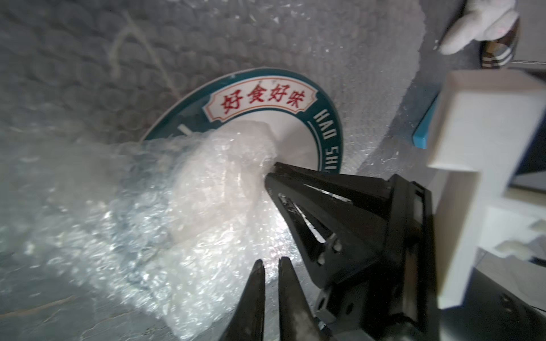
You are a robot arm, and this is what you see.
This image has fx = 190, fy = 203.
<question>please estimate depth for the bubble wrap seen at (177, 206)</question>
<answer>11.3 centimeters</answer>
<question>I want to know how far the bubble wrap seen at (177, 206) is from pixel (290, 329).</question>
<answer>8.5 centimeters</answer>
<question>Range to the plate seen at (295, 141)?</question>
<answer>15.6 centimeters</answer>
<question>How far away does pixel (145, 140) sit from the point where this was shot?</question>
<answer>9.1 centimeters</answer>
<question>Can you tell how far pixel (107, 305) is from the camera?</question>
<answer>12.7 centimeters</answer>
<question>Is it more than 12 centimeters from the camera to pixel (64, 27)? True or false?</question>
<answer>false</answer>
